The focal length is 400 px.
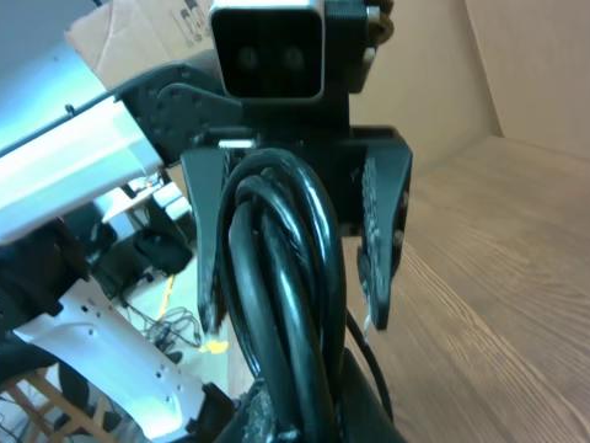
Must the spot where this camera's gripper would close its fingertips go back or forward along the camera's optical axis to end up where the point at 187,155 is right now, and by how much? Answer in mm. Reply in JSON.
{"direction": "forward", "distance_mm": 82}

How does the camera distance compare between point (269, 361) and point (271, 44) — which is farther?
point (271, 44)

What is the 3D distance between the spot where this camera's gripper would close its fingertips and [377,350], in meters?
0.561

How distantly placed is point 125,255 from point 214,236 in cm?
407.8

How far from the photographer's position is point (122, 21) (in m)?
0.829

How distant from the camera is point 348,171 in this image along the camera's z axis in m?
0.190

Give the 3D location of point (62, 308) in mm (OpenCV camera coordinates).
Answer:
(-212, 79, 381)

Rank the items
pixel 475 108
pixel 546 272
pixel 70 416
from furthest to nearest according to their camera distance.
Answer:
pixel 70 416 → pixel 475 108 → pixel 546 272

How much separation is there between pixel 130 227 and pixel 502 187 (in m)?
3.649

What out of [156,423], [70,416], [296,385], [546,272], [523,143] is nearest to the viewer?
[296,385]

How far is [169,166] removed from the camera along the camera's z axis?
0.934ft

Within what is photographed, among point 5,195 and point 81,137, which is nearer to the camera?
point 81,137

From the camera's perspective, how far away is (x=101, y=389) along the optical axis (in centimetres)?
42.6

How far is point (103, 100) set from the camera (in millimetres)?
281

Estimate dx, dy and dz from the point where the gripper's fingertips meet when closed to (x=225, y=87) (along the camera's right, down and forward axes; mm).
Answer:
(-36, -91, 76)

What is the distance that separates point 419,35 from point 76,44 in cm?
74.0

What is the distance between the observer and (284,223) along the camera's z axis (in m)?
0.077

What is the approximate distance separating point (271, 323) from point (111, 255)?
4.133m

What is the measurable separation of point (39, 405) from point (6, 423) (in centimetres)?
36.3

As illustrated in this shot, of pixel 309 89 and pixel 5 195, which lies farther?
pixel 5 195

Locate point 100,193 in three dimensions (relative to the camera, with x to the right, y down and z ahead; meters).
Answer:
(-0.148, -0.021, 0.316)

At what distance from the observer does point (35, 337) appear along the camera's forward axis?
1.256 ft

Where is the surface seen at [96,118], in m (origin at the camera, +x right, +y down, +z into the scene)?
(-0.135, -0.070, 0.282)

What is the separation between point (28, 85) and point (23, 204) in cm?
366.6

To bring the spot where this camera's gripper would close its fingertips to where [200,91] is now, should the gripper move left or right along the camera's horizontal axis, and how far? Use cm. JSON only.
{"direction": "left", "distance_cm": 6.5}

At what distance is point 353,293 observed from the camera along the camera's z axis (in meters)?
0.760

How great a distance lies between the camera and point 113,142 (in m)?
0.284
